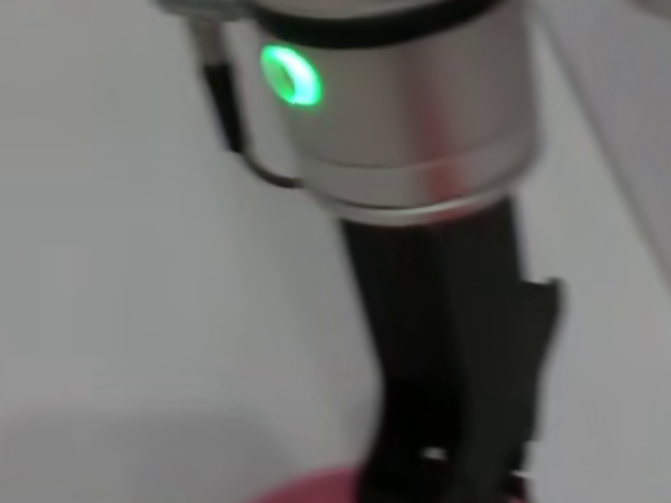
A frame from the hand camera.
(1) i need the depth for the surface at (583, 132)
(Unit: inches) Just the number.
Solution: 25.7
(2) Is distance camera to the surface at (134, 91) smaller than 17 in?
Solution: Nope.
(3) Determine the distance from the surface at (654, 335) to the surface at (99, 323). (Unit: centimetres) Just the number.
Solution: 29.2
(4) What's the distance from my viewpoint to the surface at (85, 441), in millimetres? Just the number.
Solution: 450
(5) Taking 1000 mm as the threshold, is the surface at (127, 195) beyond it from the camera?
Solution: Nope.
